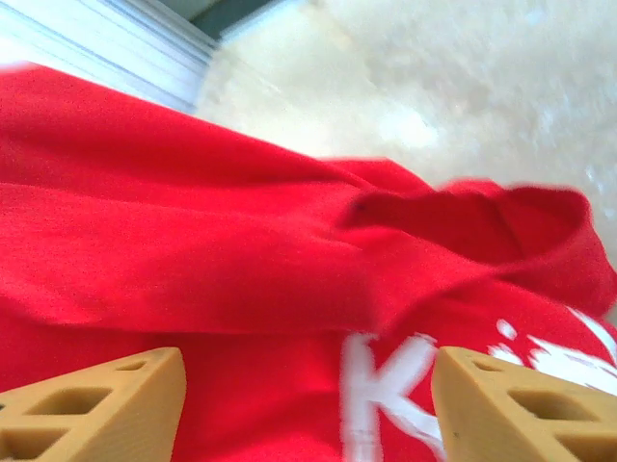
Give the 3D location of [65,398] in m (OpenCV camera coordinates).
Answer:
(-0.046, 0.033, 0.072)

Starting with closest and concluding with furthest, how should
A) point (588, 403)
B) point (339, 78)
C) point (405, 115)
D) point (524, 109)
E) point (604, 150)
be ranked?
point (588, 403) < point (604, 150) < point (524, 109) < point (405, 115) < point (339, 78)

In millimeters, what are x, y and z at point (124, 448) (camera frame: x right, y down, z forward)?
(-32, 39, 67)

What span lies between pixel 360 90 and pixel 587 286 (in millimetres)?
312

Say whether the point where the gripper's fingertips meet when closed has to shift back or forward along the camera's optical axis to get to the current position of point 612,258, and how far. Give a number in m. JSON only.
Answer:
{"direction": "forward", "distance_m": 0.134}

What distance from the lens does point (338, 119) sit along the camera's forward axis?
445 mm

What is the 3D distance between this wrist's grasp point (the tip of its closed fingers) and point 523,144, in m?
0.270

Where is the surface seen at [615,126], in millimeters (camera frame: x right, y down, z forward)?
(203, -67, 247)

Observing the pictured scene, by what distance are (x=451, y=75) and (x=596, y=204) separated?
6.84 inches

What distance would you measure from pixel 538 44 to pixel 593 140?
9.8cm

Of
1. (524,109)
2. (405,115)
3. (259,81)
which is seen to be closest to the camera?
(524,109)

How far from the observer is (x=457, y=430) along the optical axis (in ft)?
0.266

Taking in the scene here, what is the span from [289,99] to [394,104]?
0.189m

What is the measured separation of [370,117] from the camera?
40.9cm

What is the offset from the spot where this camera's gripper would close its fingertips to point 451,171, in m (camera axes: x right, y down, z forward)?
(0.123, -0.082, 0.229)

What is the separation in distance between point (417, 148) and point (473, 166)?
6.0cm

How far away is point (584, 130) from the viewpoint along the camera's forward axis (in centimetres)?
25.9

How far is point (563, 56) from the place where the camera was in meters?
0.282

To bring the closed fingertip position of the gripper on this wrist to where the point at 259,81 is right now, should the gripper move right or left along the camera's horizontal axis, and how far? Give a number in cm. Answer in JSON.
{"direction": "left", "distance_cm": 7.5}

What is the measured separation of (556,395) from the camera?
7.0cm

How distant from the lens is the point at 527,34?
308 mm

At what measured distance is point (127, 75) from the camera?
741 millimetres

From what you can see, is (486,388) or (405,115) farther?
(405,115)

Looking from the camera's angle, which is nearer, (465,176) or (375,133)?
(465,176)

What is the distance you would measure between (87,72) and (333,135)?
1.752 ft

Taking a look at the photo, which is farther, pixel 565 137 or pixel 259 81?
pixel 259 81

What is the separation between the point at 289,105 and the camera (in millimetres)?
527
